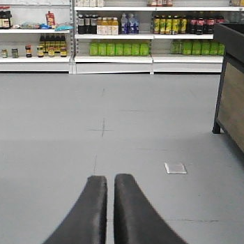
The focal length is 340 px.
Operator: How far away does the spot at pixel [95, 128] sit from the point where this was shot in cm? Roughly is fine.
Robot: 253
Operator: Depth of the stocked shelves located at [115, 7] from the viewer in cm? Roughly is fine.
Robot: 377
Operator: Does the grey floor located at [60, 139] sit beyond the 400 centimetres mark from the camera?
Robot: No.
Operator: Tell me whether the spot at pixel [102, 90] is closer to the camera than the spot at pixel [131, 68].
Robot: Yes.
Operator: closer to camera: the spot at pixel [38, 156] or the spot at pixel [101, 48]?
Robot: spot at pixel [38, 156]
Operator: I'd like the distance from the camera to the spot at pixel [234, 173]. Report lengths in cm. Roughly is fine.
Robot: 199
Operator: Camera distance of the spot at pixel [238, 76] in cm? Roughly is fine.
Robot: 200
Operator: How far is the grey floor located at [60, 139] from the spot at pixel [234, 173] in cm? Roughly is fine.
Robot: 112
